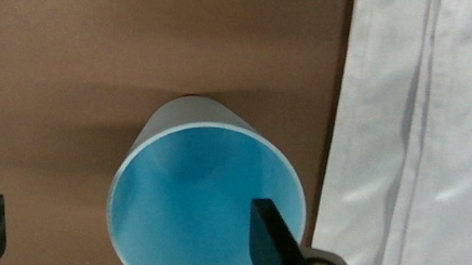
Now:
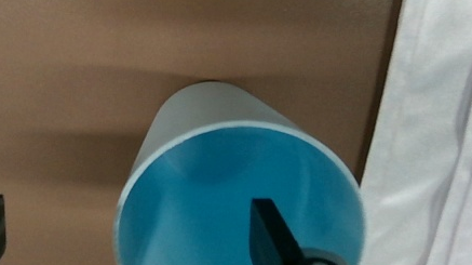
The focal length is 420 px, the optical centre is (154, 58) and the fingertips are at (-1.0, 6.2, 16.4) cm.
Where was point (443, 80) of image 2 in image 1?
[388, 92]
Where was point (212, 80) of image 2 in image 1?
[193, 95]
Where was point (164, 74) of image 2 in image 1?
[154, 89]
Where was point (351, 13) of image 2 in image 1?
[308, 37]
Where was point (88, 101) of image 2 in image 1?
[87, 112]
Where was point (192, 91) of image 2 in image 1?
[177, 103]
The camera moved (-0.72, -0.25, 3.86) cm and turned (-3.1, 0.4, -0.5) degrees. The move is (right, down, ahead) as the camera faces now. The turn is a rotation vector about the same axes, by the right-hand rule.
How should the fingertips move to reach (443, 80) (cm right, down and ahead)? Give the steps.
In image 1: (388, 92)
Lens distortion: small
Without the rotation = (388, 92) rotated by (3.1, -0.4, 0.5) degrees = (383, 71)
Shift in x = 383 - 443 = -60 px
Pixels from centre = 383 - 154 = 229 px
Depth = (focal length * move right - pixels from centre * move ahead) / shift = (420 * (-0.72) - 229 * 3.86) / (-60) = (-302.4 - 883.94) / (-60) = -1186.34 / (-60) = 19.8 cm
Right of the camera ≈ 13.8 cm
Down from the camera ≈ 1.0 cm
From the fingertips = (right, down, depth) - fingertips = (13.8, 1.0, 19.8) - (-1.0, 6.2, 16.4) = (14.8, -5.2, 3.4) cm
Between the fingers? no
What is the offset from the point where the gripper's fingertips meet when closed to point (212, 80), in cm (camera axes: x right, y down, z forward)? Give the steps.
In image 1: (193, 95)
Lens distortion: small
Without the rotation = (193, 95) rotated by (3.1, -0.4, 0.5) degrees = (190, 72)
Shift in x = 190 - 212 = -22 px
Pixels from centre = 190 - 154 = 36 px
Depth = (focal length * move right - pixels from centre * move ahead) / shift = (420 * (-0.72) - 36 * 3.86) / (-22) = (-302.4 - 138.96) / (-22) = -441.36 / (-22) = 20.1 cm
Right of the camera = (x - centre x) * depth / focal length = (212 - 154) * 20.1 / 420 = 2.8 cm
Down from the camera = (y - centre y) * depth / focal length = (80 - 58) * 20.1 / 420 = 1.1 cm
From the fingertips = (right, down, depth) - fingertips = (2.8, 1.1, 20.1) - (-1.0, 6.2, 16.4) = (3.8, -5.1, 3.7) cm
Between the fingers? no
